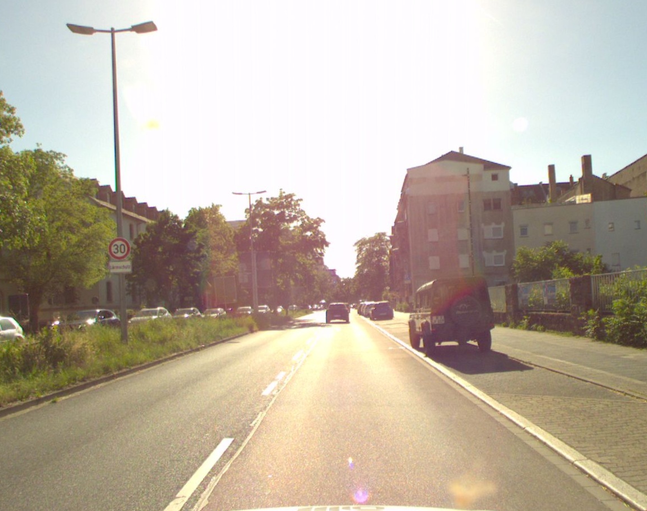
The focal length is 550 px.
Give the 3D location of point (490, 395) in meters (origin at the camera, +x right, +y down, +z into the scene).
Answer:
(2.56, 2.14, 8.20)

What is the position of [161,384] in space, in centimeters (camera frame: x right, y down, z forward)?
(-317, 251, 1061)

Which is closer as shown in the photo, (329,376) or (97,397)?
(97,397)

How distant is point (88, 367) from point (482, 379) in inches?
309

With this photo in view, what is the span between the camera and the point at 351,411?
7.33m

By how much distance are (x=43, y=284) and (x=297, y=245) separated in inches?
821

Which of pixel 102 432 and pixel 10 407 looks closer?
pixel 102 432

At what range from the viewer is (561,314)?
18.1 metres

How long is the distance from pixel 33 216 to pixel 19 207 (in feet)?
2.75

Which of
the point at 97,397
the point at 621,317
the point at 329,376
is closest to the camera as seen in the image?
the point at 97,397

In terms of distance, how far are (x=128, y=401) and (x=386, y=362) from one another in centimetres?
661

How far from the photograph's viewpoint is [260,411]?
7.45 m

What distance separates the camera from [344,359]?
14.2 meters

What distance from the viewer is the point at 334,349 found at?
56.9 ft

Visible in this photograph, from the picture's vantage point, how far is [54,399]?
8.91 metres

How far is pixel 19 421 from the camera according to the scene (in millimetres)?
7375

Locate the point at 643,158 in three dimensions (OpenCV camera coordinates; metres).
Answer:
(4.27, -1.25, 7.33)

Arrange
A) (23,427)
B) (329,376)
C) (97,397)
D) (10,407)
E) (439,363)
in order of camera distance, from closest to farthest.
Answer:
(23,427) → (10,407) → (97,397) → (329,376) → (439,363)

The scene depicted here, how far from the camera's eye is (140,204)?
79.4 meters

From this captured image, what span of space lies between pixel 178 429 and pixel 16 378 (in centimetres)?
444

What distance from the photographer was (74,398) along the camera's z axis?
30.0ft

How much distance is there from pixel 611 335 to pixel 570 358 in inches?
163

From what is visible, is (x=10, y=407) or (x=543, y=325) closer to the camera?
(x=10, y=407)
